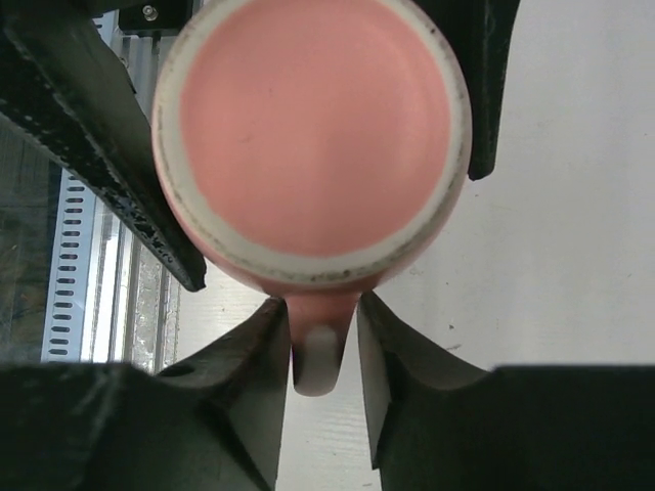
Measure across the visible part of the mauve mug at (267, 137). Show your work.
Physical size ≈ 5.8 cm
Opposite edges: (164, 68), (426, 244)
Size in the image = √((426 − 164)² + (244 − 68)²) = 316 px
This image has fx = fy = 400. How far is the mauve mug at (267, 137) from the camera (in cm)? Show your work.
Distance = focal length × physical size / size in the image = 400 × 5.8 / 316 = 7.3 cm
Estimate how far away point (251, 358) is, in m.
0.082
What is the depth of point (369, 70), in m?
0.071
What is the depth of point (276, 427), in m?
0.100
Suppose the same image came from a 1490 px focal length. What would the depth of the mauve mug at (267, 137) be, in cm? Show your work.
Distance = focal length × physical size / size in the image = 1490 × 5.8 / 316 = 27.3 cm
